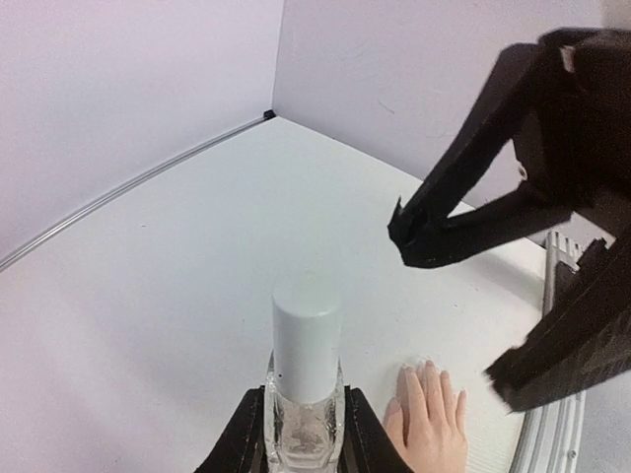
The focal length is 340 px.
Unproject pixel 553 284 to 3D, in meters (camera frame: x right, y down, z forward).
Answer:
(0.447, 0.098, 0.492)

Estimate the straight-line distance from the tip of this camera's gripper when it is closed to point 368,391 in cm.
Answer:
28.7

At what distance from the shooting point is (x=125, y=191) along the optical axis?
21.22 inches

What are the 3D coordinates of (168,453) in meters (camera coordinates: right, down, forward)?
(-0.136, 0.218, 0.259)

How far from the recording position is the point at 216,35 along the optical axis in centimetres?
57.9

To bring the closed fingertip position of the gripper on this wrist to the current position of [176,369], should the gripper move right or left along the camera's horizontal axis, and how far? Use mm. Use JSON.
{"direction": "left", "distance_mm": 143}

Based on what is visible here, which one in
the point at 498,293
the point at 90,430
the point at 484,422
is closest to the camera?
the point at 90,430

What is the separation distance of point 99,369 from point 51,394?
2.72 inches

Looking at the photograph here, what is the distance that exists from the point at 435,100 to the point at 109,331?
0.684m

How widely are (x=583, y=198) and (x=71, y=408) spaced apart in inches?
17.49

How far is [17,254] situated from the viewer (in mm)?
397

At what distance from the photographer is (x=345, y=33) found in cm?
64.3

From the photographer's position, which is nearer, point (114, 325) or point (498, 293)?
point (114, 325)

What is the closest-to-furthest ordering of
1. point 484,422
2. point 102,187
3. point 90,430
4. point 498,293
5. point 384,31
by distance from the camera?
point 90,430 → point 484,422 → point 498,293 → point 102,187 → point 384,31

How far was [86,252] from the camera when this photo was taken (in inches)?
16.63

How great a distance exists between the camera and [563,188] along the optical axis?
0.323ft

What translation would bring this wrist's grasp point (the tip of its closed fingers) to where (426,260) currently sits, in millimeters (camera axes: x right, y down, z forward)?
(37, -42, 7)

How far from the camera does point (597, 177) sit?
0.279ft

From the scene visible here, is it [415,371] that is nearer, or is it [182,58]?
[415,371]

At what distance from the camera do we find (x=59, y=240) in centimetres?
42.8

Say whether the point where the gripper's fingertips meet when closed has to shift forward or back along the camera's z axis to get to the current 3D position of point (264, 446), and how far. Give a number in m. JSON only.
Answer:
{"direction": "back", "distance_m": 0.028}

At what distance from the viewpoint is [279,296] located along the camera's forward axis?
6.9cm

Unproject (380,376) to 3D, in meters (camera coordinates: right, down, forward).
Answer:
(0.084, 0.169, 0.356)

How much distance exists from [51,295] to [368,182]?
1.893 feet

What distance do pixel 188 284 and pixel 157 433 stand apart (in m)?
0.196

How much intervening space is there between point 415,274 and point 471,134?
42.5cm
